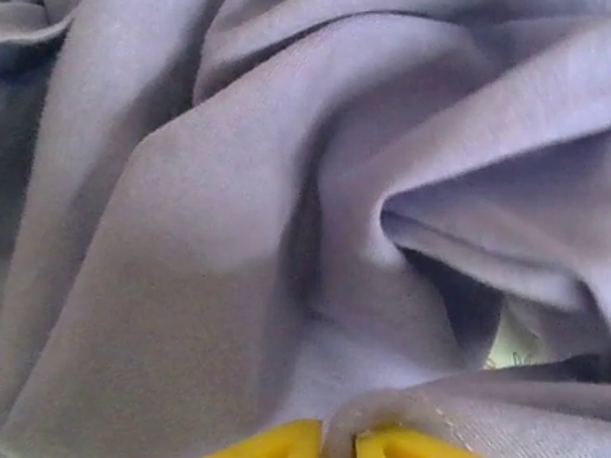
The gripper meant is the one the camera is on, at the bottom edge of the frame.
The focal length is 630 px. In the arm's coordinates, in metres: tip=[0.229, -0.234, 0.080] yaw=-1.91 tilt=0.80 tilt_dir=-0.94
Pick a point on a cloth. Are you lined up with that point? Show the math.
Cloth: pixel (206, 129)
Where the gripper would land if it went straight down: (270, 426)
Offset right in the image ≈ -0.015 m
Offset up in the image ≈ 0.052 m
Image right, in the arm's axes = (cos(yaw), sin(yaw)) = (cos(-1.91), sin(-1.91)) = (-0.333, -0.943)
Image up, in the arm's axes = (-sin(yaw), cos(yaw)) = (0.943, -0.333)
Move = offset right × image right + offset up × image up = -0.015 × (-0.333, -0.943) + 0.052 × (0.943, -0.333) = (0.054, -0.003) m
Goal = tip + move = (0.229, -0.234) + (0.054, -0.003) = (0.283, -0.237) m
Distance to move = √(0.054² + (-0.003)²) = 0.054 m
Lined up (within 0.02 m)? 0.054 ≥ 0.02, so no
